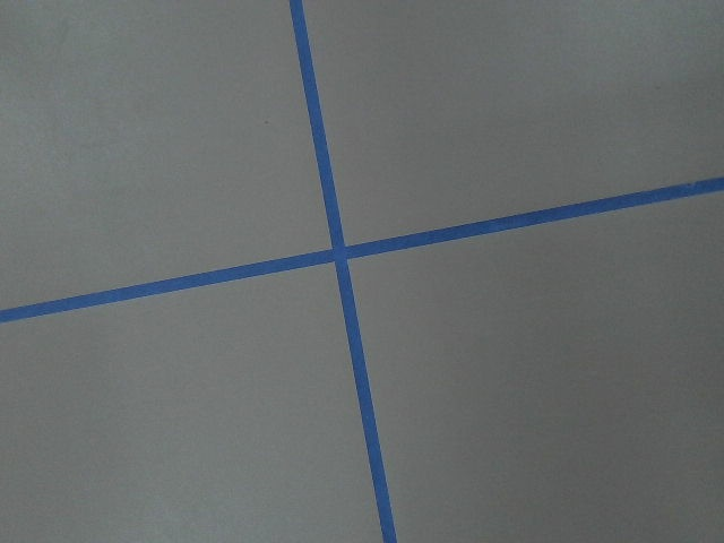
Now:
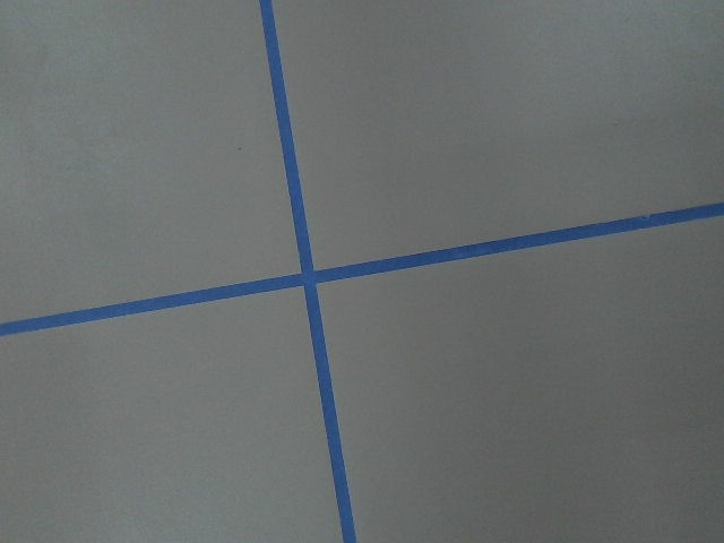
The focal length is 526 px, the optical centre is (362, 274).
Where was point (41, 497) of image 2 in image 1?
[73, 479]
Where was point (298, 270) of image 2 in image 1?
[328, 246]
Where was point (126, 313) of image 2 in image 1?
[154, 293]
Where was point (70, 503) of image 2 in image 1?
[103, 485]
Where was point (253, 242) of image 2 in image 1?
[282, 218]
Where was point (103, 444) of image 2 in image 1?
[134, 425]
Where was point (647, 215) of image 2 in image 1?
[692, 183]
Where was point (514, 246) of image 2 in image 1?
[552, 217]
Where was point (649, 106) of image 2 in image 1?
[693, 69]
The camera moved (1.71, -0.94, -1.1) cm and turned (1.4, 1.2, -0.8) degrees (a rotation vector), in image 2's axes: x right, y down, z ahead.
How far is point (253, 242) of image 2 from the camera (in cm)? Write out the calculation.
Match in image 1: (282, 218)
Lens distortion: small
Corrected for the turn = (282, 218) rotated by (-1.4, -1.2, 0.8) degrees = (272, 230)
Disparity in x = 272 − 253 = 19 px
Pixels from centre = 272 − 362 = -90 px
Depth = (focal length × move right − pixels from centre × move ahead) / disparity = (526 × 1.71 − (-90) × (-1.1)) / 19 = (899.46 − 99) / 19 = 800.46 / 19 = 42.1 cm
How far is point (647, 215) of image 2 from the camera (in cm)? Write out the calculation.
Match in image 1: (692, 183)
Lens distortion: small
Corrected for the turn = (692, 183) rotated by (-1.4, -1.2, 0.8) degrees = (677, 202)
Disparity in x = 677 − 647 = 30 px
Pixels from centre = 677 − 362 = 315 px
Depth = (focal length × move right − pixels from centre × move ahead) / disparity = (526 × 1.71 − 315 × (-1.1)) / 30 = (899.46 − (-346.5)) / 30 = 1245.96 / 30 = 41.5 cm
